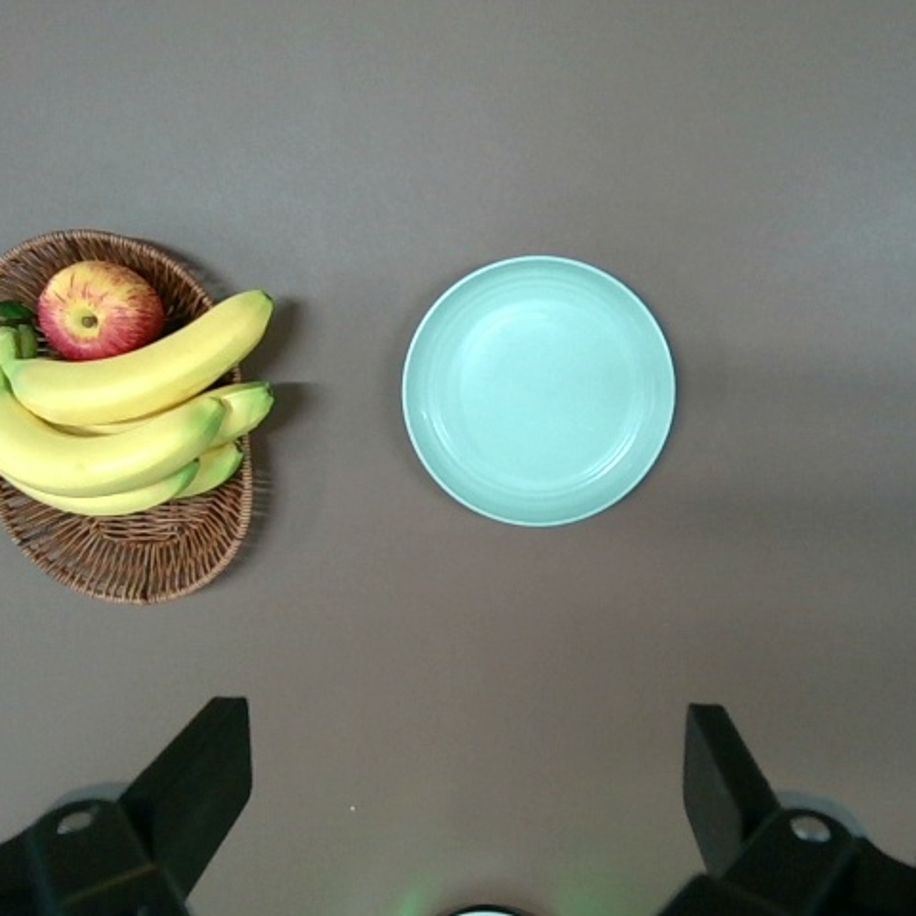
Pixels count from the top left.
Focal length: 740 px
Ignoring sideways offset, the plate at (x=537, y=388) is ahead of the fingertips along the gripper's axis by 407 millimetres.
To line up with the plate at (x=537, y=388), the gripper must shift right.
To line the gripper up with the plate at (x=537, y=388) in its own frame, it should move 26 millimetres right and 86 millimetres up.
